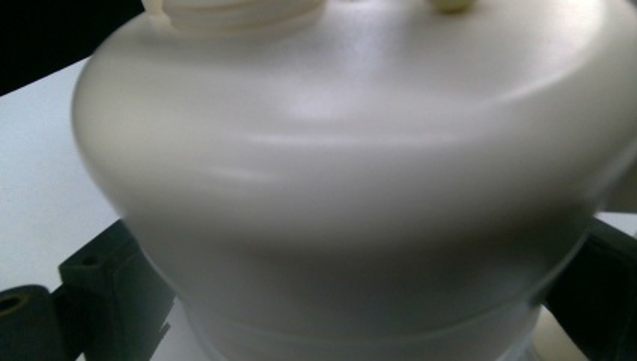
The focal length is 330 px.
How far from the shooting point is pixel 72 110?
0.282m

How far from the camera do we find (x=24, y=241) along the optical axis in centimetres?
17.7

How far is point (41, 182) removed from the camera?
0.213 meters

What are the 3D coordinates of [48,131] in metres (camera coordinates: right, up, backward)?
(-0.217, 0.039, -0.261)

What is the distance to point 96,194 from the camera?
200 mm

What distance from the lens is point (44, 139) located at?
0.833 ft

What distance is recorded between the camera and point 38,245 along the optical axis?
0.173 m

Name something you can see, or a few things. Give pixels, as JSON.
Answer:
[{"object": "bottle", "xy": [353, 173]}]

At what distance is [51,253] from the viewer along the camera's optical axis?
0.555ft

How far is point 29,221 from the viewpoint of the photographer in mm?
188
